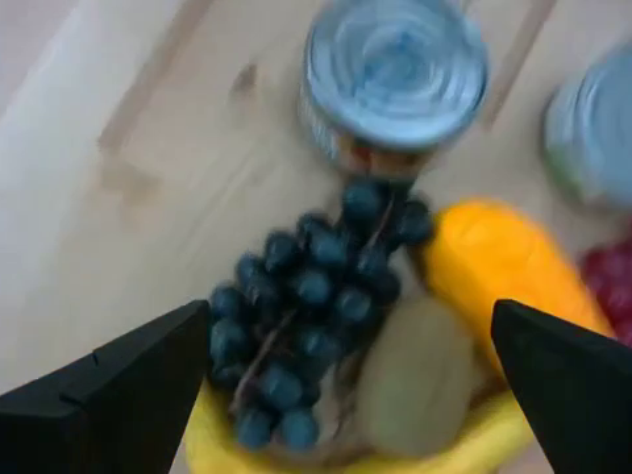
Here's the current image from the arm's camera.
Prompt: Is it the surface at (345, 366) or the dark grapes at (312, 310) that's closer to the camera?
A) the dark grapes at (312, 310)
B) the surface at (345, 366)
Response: A

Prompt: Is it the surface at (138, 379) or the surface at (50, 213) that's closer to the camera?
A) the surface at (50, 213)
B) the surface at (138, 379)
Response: B

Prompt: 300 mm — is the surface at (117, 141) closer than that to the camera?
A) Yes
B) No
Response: A

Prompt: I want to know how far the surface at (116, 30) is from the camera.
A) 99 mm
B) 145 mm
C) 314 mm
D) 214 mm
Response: D

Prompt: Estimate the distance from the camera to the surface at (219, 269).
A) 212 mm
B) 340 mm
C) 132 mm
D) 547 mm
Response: A

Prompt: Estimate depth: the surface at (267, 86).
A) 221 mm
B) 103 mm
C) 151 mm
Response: A

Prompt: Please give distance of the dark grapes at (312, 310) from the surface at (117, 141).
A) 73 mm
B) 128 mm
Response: B

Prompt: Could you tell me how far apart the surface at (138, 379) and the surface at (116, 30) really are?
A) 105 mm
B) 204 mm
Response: B

